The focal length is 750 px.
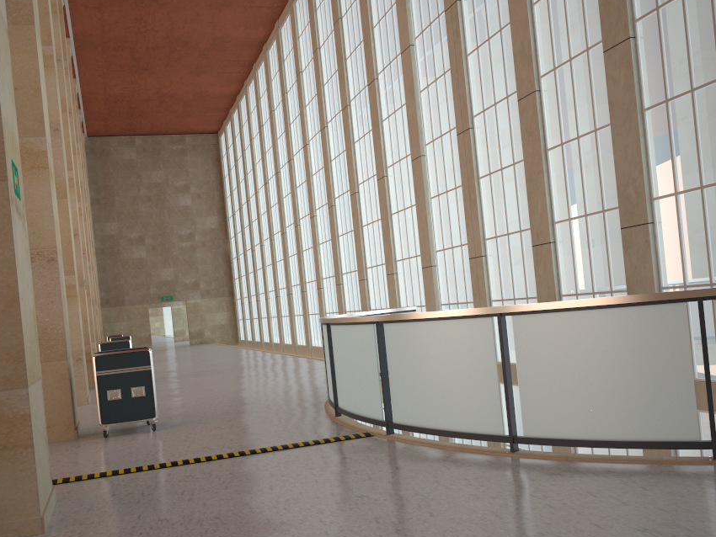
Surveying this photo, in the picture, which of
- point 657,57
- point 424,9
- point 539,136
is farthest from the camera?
point 424,9

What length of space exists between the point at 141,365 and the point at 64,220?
8.09m

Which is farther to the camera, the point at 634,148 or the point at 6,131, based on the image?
the point at 634,148

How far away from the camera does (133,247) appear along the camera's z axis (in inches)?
2347

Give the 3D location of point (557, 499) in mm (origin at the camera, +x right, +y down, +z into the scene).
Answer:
(1819, 2112, 6757)

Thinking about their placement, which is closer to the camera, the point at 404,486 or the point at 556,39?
the point at 404,486

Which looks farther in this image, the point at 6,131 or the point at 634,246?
the point at 634,246

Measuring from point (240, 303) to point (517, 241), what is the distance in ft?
141

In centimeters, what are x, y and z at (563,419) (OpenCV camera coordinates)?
(233, 171, 841)

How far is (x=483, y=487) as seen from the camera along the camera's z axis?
740 centimetres

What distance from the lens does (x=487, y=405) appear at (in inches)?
358

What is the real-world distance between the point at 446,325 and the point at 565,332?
167cm

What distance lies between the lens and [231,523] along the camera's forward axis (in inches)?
272

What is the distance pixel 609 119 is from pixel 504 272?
5.44 meters

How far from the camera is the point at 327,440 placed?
35.2 ft

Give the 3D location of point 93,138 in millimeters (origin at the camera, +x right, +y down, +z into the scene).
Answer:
(-20896, -10279, 59042)

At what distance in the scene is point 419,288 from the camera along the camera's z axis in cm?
2497

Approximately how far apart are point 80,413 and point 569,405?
13.1m

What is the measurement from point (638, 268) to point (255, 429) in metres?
7.89

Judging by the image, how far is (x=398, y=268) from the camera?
87.4 feet

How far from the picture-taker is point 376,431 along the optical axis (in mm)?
11135

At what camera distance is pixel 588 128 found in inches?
627

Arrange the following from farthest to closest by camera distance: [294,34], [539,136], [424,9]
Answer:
[294,34]
[424,9]
[539,136]
